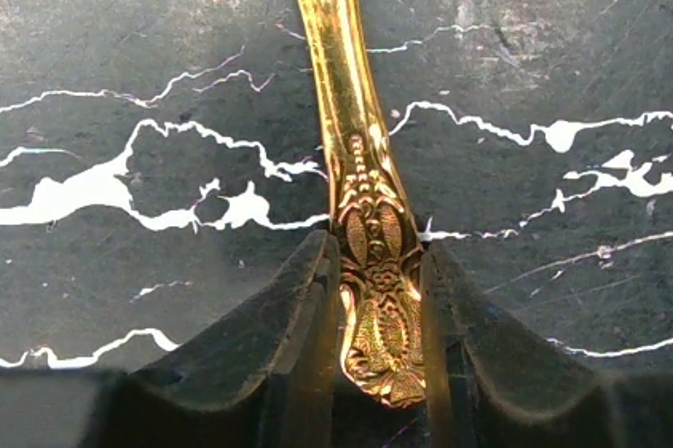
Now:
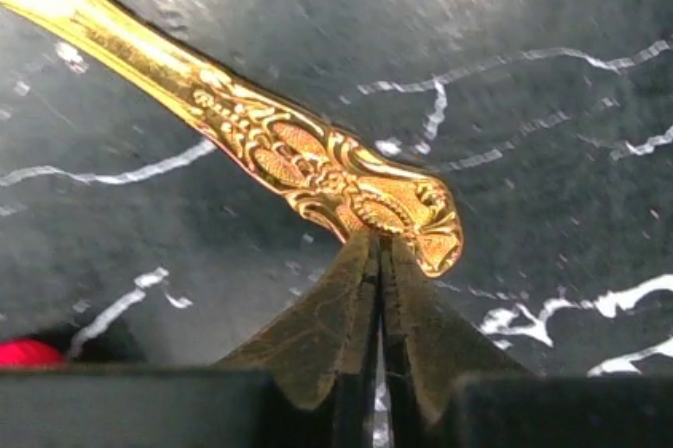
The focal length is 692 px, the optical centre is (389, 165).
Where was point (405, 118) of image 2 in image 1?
out of view
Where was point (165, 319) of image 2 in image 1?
out of view
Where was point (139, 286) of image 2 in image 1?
hidden
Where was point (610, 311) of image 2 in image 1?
out of view
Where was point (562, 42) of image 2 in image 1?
out of view
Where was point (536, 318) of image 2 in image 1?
out of view
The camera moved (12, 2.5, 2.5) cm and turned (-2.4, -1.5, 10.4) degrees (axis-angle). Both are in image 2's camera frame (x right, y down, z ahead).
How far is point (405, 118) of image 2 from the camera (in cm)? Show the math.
Same point in image 1: out of view, so can't triangulate
Depth ≈ 14.8 cm
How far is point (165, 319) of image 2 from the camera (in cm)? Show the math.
Same point in image 1: out of view, so can't triangulate
Depth ≈ 15.4 cm
